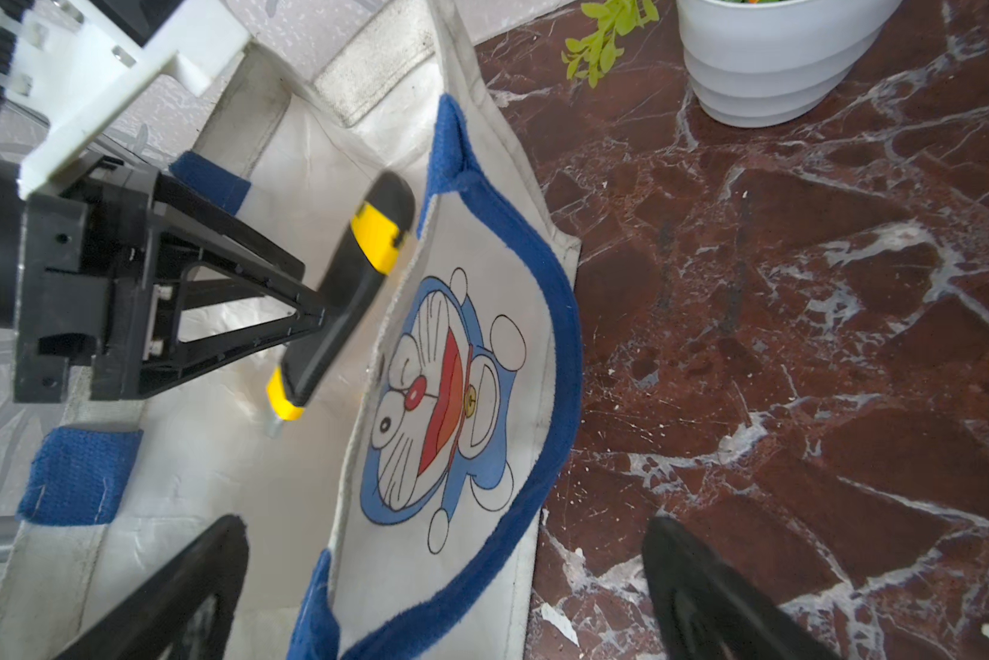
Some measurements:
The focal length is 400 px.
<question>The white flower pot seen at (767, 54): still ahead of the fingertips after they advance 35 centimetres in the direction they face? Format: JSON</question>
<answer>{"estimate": false}</answer>
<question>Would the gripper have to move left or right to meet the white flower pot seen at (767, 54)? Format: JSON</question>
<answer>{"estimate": "right"}</answer>
